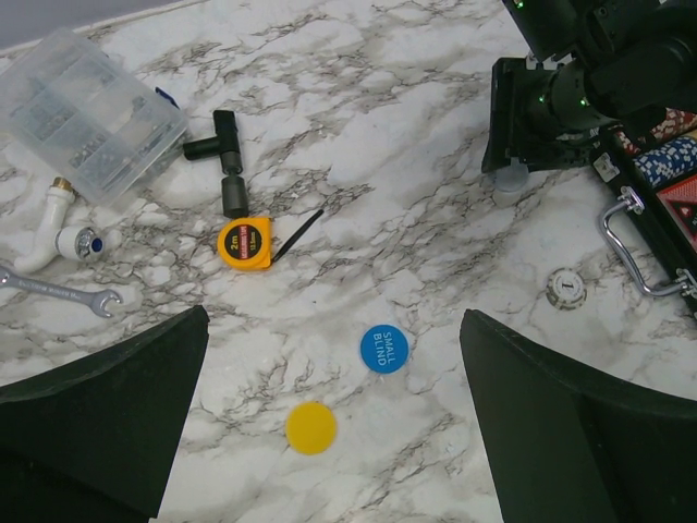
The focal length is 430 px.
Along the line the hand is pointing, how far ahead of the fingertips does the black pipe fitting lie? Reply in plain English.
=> Approximately 31.7cm.
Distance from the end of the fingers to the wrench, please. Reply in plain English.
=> My estimate: 43.1cm.
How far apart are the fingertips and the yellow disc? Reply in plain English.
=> 31.2cm from the fingertips.
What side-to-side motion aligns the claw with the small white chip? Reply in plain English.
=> I'd say 23.9cm right.
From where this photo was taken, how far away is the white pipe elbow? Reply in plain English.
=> Around 45.2cm.
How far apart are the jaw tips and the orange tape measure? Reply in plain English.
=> Around 32.5cm, I'd say.
